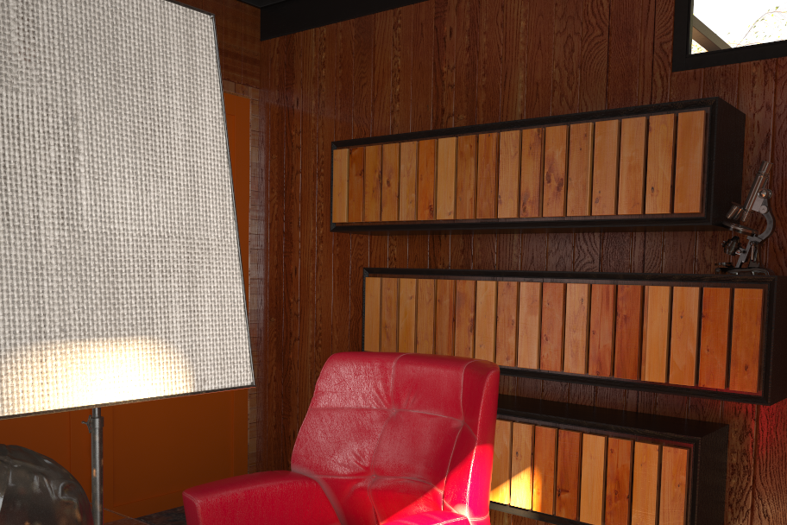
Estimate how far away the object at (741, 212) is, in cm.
240.1
